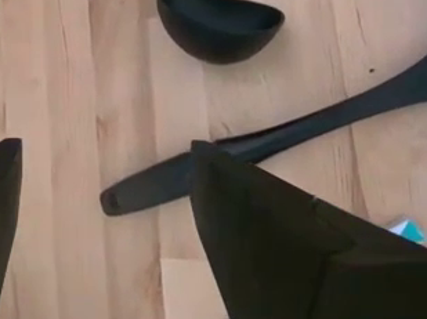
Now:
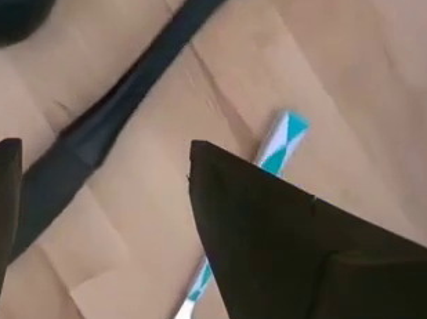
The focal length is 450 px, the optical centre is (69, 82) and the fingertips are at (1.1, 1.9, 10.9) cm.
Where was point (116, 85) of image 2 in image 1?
[273, 127]
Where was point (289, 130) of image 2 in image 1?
[403, 233]
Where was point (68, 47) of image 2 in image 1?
[252, 85]
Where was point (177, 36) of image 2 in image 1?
[340, 116]
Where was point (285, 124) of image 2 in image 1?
[402, 227]
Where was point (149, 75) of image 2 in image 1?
[302, 133]
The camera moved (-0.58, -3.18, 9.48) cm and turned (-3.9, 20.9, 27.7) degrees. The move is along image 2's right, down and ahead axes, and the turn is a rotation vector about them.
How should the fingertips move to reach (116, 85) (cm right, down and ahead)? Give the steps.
In image 1: (273, 127)
Lens distortion: small
Without the rotation = (273, 127) rotated by (3.9, -20.9, -27.7) degrees = (93, 40)
Shift in y = 40 − 85 = -45 px
Pixels from centre = 40 − 82 = -42 px
Depth = (focal length × move down − pixels from centre × move ahead) / shift = (450 × (-3.18) − (-42) × 9.48) / (-45) = (-1431 − (-398.16)) / (-45) = -1032.84 / (-45) = 23.0 cm
Right of the camera = (x − centre x) × depth / focal length = (116 − 69) × 23.0 / 450 = 2.4 cm
Down from the camera = (y − centre y) × depth / focal length = (85 − 82) × 23.0 / 450 = 0.2 cm
From the fingertips = (right, down, depth) − fingertips = (2.4, 0.2, 23.0) − (1.1, 1.9, 10.9) = (1.3, -1.7, 12.1) cm
If I closed now, would that point be between the fingertips? no
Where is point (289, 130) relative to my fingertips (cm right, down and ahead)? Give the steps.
In image 1: (403, 233)
Lens distortion: small
Without the rotation = (403, 233) rotated by (3.9, -20.9, -27.7) degrees = (216, 72)
Shift in x = 216 − 289 = -73 px
Pixels from centre = 216 − 69 = 147 px
Depth = (focal length × move right − pixels from centre × move ahead) / shift = (450 × (-0.58) − 147 × 9.48) / (-73) = (-261 − 1393.56) / (-73) = -1654.56 / (-73) = 22.7 cm
Right of the camera = (x − centre x) × depth / focal length = (289 − 69) × 22.7 / 450 = 11.1 cm
Down from the camera = (y − centre y) × depth / focal length = (130 − 82) × 22.7 / 450 = 2.4 cm
From the fingertips = (right, down, depth) − fingertips = (11.1, 2.4, 22.7) − (1.1, 1.9, 10.9) = (10.0, 0.5, 11.8) cm
If I closed now, would that point be between the fingertips? no
